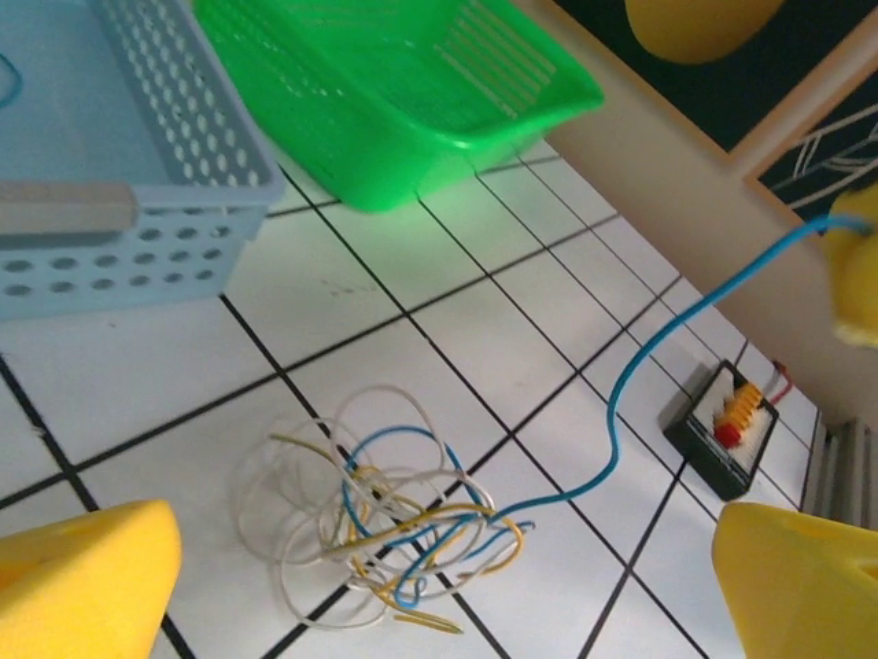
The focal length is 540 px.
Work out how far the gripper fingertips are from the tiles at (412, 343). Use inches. 9.6
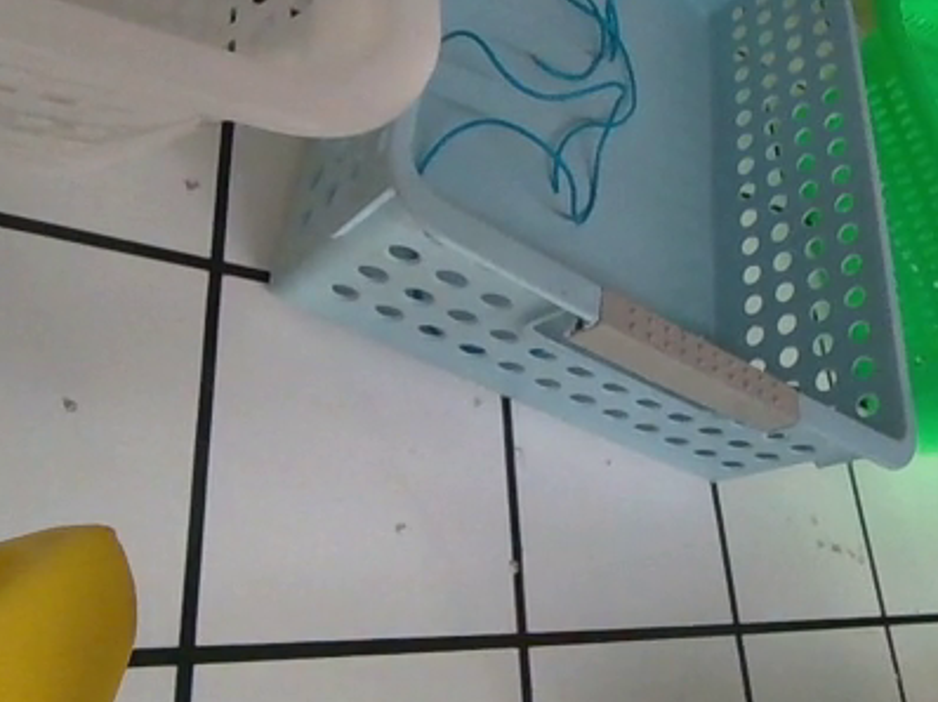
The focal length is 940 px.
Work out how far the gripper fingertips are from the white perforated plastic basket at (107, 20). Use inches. 4.5
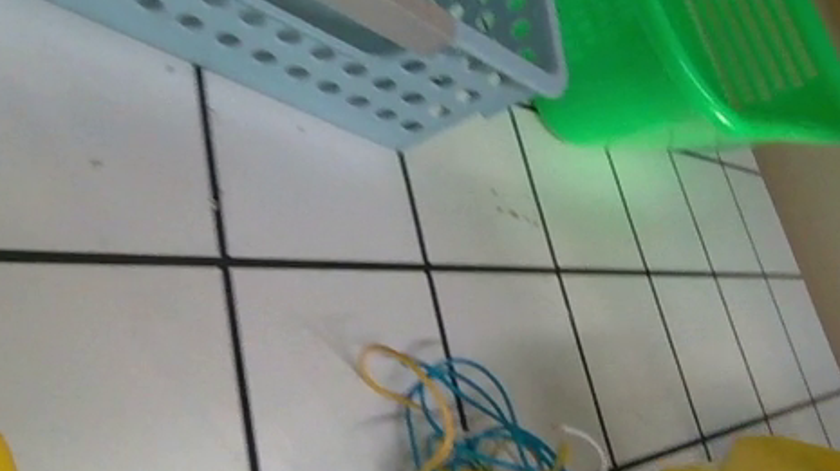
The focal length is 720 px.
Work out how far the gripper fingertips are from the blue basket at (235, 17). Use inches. 6.9
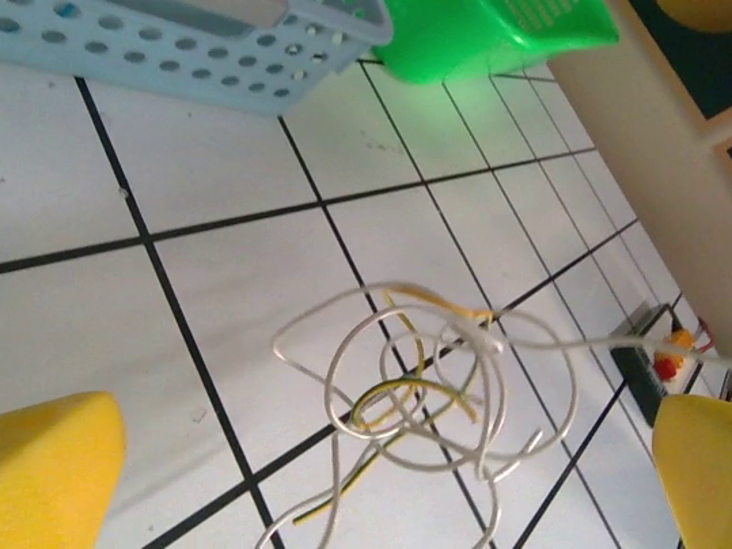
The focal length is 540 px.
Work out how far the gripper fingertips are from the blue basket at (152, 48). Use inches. 7.3
